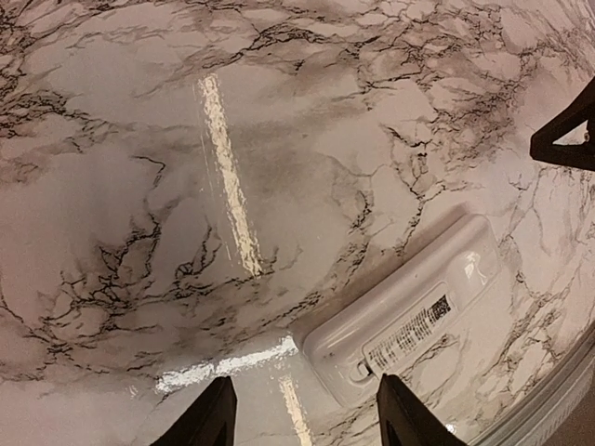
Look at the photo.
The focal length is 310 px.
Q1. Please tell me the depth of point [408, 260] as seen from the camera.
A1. around 16.7 cm

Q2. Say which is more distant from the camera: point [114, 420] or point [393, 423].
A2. point [114, 420]

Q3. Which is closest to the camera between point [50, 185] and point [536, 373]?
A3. point [50, 185]

